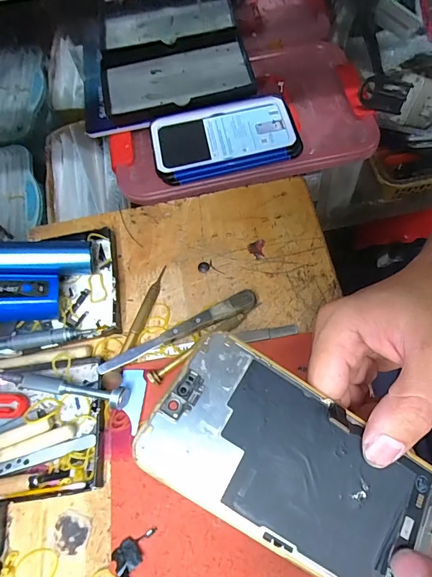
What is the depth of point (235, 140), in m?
0.431
